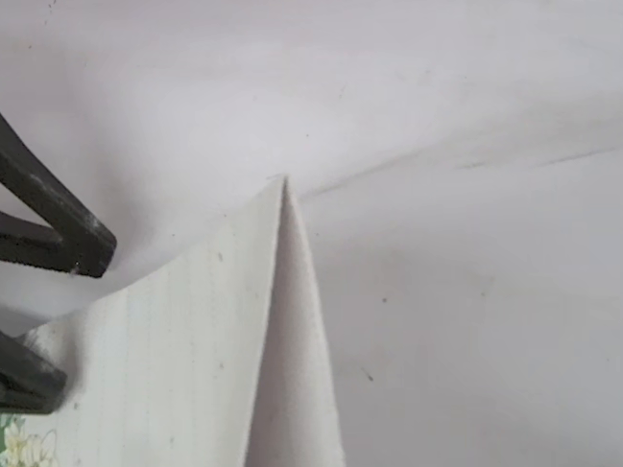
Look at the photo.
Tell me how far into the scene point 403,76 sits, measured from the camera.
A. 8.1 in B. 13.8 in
A
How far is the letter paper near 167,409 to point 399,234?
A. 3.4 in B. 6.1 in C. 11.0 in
A
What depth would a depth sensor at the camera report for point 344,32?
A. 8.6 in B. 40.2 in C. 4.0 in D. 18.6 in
A
